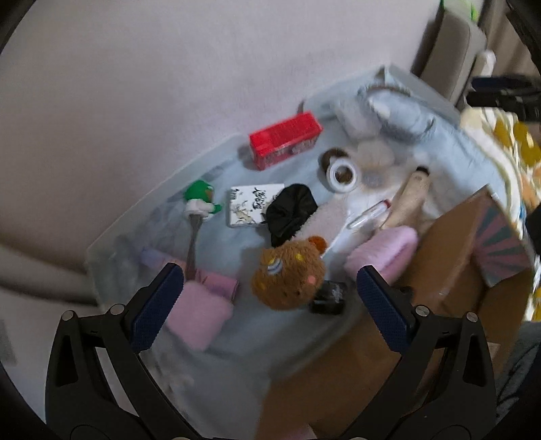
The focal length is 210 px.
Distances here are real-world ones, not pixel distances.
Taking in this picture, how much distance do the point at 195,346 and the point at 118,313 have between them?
14.7cm

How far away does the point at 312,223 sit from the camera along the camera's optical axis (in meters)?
0.22

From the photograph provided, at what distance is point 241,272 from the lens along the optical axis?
223 mm

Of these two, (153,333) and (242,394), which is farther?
(242,394)

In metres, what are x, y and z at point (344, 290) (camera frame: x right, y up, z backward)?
(0.080, -0.071, -0.200)

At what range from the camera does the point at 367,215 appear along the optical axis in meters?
0.24

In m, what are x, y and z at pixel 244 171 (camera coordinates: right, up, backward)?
(-0.033, 0.067, -0.265)

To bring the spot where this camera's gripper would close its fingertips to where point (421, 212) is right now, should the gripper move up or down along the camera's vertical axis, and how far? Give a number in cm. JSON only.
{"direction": "up", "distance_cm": 5.0}

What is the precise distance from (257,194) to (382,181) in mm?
177

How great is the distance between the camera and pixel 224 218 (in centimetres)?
24.8

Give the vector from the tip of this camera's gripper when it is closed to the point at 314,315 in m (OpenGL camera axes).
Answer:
(0.048, -0.063, -0.071)

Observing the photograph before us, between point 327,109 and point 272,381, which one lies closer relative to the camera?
point 272,381

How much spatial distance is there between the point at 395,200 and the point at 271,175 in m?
0.17

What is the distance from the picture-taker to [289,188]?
218mm

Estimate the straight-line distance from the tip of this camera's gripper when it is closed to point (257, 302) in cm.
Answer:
9.5

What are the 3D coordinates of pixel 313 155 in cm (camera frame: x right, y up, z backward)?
(6.3, 9.6, -27.9)

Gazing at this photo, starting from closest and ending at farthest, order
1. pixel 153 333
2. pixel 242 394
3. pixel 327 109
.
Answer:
1. pixel 153 333
2. pixel 242 394
3. pixel 327 109

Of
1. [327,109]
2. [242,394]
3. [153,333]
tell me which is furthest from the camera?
[327,109]

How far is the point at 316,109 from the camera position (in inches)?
11.14

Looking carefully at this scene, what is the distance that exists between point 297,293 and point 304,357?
0.08m

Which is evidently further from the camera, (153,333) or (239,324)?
(239,324)

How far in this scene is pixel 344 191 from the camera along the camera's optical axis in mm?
253

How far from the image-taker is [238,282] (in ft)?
0.72

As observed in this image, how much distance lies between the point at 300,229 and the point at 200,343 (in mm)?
159

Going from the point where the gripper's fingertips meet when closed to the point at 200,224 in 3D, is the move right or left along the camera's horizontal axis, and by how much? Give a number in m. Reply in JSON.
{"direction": "left", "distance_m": 0.082}

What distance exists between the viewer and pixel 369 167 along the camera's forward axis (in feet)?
0.88

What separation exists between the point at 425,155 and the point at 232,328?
39.7cm
